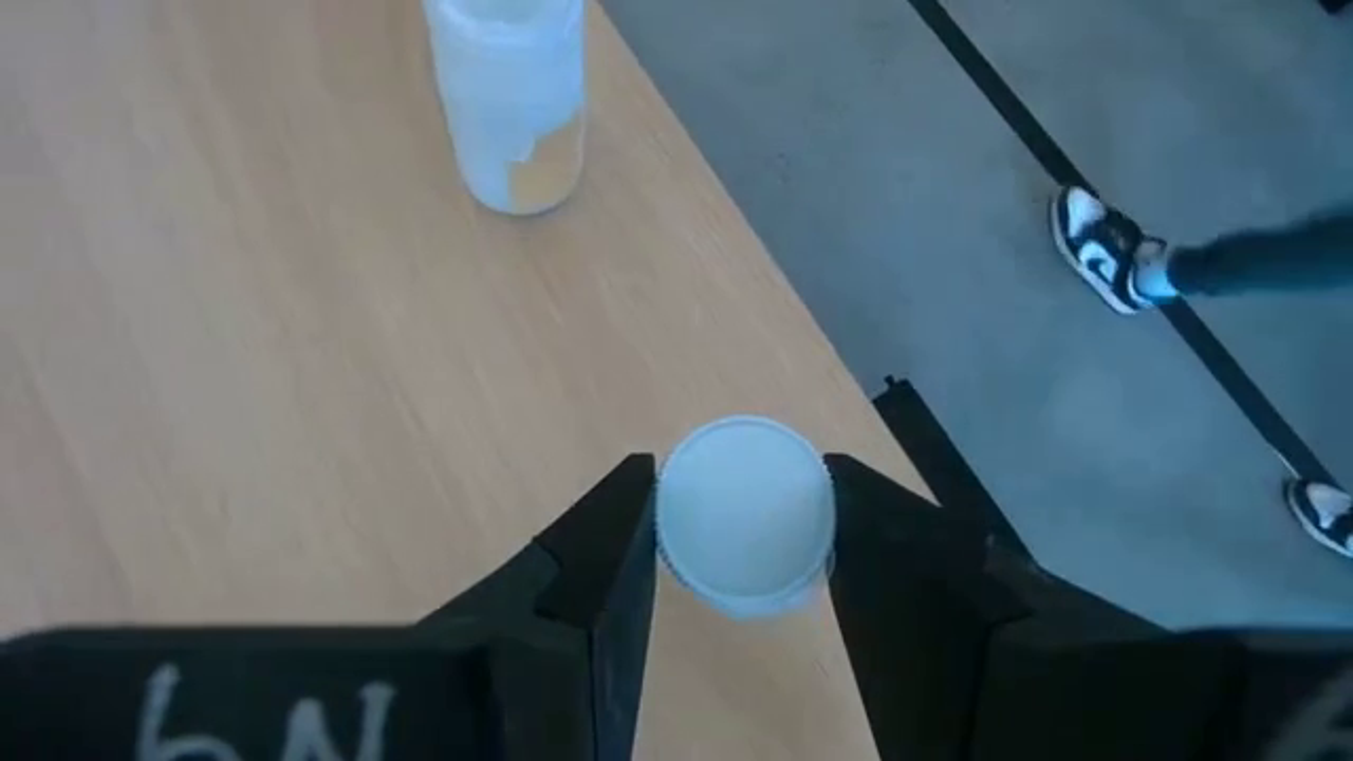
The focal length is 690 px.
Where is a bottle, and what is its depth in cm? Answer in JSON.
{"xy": [504, 41], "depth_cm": 13.0}
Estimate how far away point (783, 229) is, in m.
1.337
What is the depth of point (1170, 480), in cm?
128.9
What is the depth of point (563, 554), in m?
0.072
